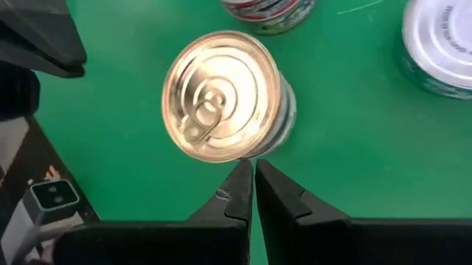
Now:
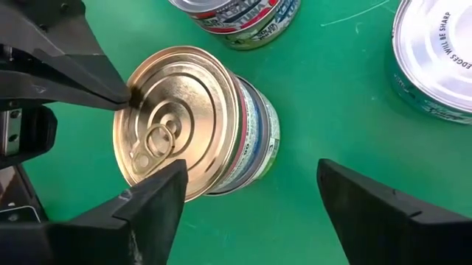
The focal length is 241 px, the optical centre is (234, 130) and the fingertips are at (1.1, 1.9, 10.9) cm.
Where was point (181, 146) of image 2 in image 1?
[228, 115]
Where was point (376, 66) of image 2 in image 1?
[386, 50]
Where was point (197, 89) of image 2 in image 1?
[239, 68]
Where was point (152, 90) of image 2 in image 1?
[196, 70]
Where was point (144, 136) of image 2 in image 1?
[192, 111]
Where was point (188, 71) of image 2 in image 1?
[230, 52]
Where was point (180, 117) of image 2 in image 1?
[224, 92]
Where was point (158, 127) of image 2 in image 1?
[204, 102]
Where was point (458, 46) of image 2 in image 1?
[457, 34]
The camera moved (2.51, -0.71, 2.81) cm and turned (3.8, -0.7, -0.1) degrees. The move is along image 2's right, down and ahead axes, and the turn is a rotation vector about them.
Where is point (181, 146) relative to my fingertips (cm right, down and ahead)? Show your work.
In image 1: (228, 115)
Lens distortion: small
With the camera's turn undone = (228, 115) rotated by (-3.8, 0.7, 0.1) degrees = (231, 131)
Shift in x = 231 - 181 = 50 px
Pixels from centre = 231 - 234 = -3 px
Depth = (focal length * move right - pixels from centre * move ahead) / shift = (241 * 2.51 - (-3) * 2.81) / 50 = (604.91 - (-8.43)) / 50 = 613.34 / 50 = 12.3 cm
Right of the camera = (x - centre x) * depth / focal length = (181 - 234) * 12.3 / 241 = -2.7 cm
Down from the camera = (y - centre y) * depth / focal length = (146 - 130) * 12.3 / 241 = 0.8 cm
Offset = (right, down, depth) - fingertips = (-2.7, 0.8, 12.3) - (1.1, 1.9, 10.9) = (-3.8, -1.1, 1.4) cm
Between the fingers? no
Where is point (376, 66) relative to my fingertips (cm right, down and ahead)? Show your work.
In image 1: (386, 50)
Lens distortion: small
With the camera's turn undone = (386, 50) rotated by (-3.8, 0.7, 0.1) degrees = (387, 67)
Shift in x = 387 - 376 = 11 px
Pixels from centre = 387 - 234 = 153 px
Depth = (focal length * move right - pixels from centre * move ahead) / shift = (241 * 2.51 - 153 * 2.81) / 11 = (604.91 - 429.93) / 11 = 174.98 / 11 = 15.9 cm
Right of the camera: about 9.5 cm
Down from the camera: about -4.3 cm
Offset = (right, down, depth) - fingertips = (9.5, -4.3, 15.9) - (1.1, 1.9, 10.9) = (8.4, -6.2, 5.0) cm
Between the fingers? no
